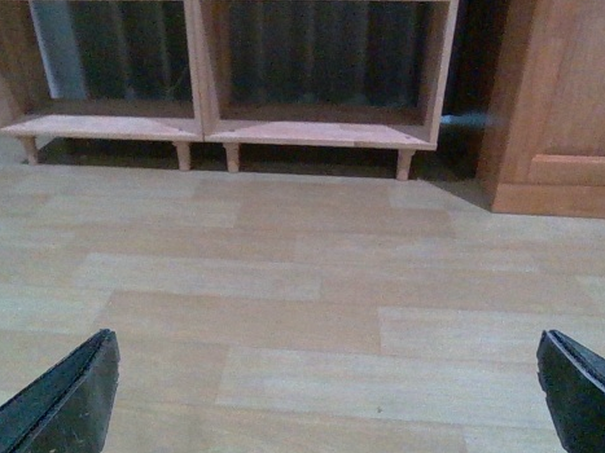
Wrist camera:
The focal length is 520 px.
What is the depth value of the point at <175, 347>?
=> Roughly 81.8 cm.
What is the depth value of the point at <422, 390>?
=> Roughly 75.9 cm.
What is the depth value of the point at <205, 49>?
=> Roughly 124.5 cm.
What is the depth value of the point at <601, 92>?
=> Roughly 108.9 cm.
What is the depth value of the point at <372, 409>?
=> Roughly 72.5 cm.
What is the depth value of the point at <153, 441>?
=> Roughly 66.5 cm.
